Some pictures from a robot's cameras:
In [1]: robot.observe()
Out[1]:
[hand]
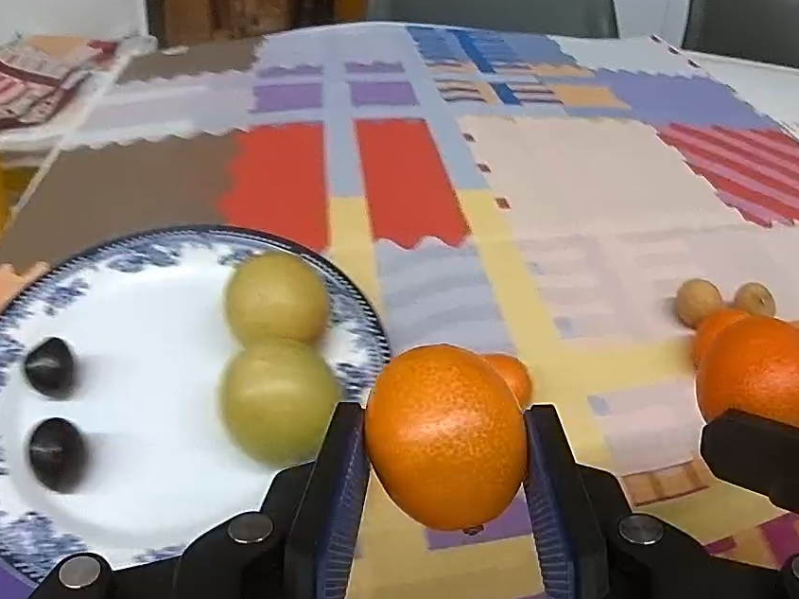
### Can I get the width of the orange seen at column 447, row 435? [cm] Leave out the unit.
3.3

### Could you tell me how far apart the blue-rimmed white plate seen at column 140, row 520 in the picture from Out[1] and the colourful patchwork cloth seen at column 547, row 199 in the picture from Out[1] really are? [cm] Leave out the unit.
31.7

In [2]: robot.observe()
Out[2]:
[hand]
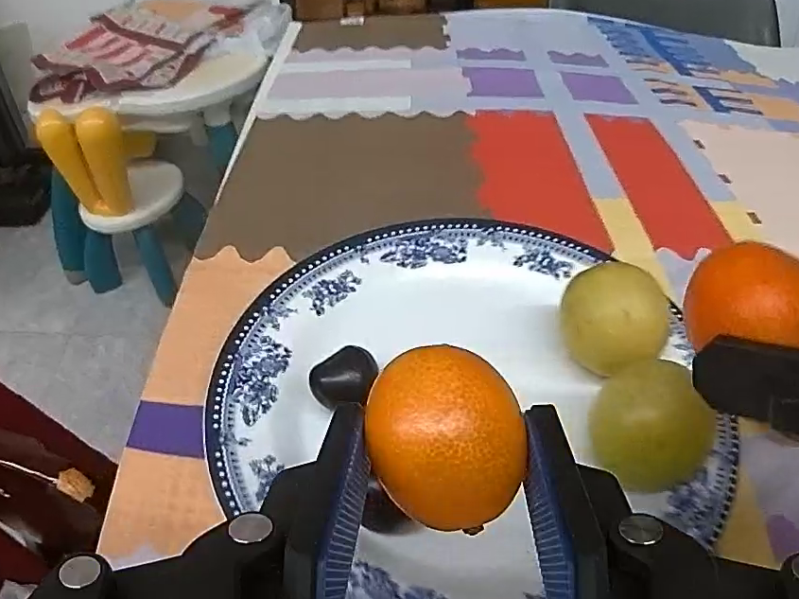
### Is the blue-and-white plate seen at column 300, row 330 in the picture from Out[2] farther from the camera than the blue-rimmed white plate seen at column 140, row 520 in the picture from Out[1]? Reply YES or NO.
YES

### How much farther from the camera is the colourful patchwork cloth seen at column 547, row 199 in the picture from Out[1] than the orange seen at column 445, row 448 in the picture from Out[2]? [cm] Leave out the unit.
29.8

